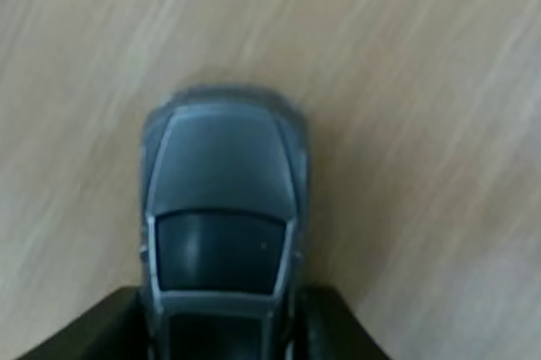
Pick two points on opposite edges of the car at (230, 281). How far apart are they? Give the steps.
True size ≈ 2.4 cm
Endpoints: (144, 281), (302, 281)
Apparent size = 302 − 144 = 158 px
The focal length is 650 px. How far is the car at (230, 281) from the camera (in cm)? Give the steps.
Depth = focal length × true size / apparent size = 650 × 2.4 / 158 = 9.9 cm
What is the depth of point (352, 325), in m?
0.098
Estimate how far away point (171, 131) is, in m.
0.096
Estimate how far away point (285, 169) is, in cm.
9.7
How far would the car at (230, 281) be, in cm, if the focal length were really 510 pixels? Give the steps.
Depth = focal length × true size / apparent size = 510 × 2.4 / 158 = 7.7 cm
